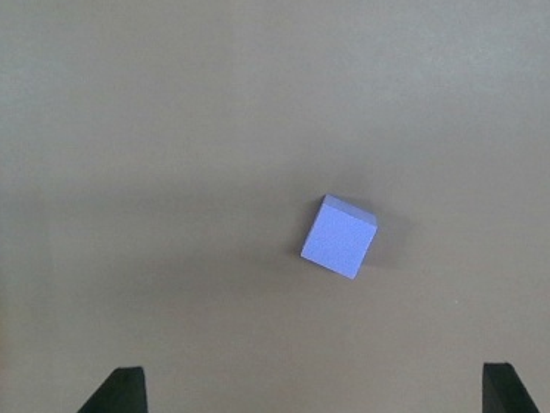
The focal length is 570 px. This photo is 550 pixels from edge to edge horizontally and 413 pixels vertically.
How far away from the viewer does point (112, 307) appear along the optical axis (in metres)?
0.69

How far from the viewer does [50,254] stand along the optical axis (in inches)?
27.13

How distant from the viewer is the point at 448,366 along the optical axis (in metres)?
0.65

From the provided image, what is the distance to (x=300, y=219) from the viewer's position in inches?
25.22

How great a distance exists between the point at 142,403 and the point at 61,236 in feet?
1.81

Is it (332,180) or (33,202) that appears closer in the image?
(332,180)

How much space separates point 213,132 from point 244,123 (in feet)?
0.12

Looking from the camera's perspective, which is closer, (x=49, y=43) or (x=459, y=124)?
(x=459, y=124)

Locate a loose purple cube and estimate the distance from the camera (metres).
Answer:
(338, 238), 0.581 metres

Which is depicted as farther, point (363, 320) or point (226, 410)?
point (226, 410)

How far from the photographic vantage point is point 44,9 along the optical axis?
637 mm

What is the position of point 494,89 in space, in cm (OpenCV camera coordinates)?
(23.6, -12.6, 58.4)

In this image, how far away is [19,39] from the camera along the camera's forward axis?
0.65 m

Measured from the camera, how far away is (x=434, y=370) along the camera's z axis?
0.65m

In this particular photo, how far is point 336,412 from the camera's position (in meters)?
0.68

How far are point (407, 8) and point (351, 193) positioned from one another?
0.21 meters

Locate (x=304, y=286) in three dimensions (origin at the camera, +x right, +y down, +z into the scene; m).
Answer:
(0.035, 0.090, 0.655)

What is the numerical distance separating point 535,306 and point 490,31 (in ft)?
1.02
